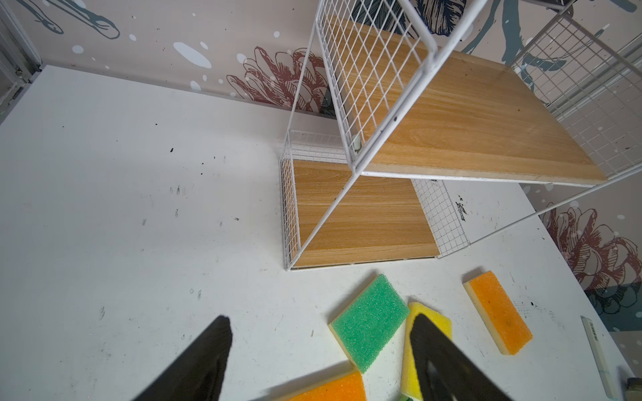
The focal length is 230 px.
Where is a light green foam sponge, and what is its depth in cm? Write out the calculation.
Pixel: (364, 327)
Edges: (344, 350), (399, 296)
Span in pixels = √((399 − 344)² + (350 − 296)²) = 77 px
True span ≈ 11.6 cm
Distance = focal length × true span ÷ span in pixels = 230 × 11.6 ÷ 77 = 34.6 cm
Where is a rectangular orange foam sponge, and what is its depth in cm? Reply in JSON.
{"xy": [511, 335], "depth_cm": 39.1}
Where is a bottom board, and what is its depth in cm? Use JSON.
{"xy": [375, 227], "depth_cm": 41.8}
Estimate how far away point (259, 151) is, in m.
0.436
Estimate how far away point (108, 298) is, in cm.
26.6
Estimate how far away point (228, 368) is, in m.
0.270
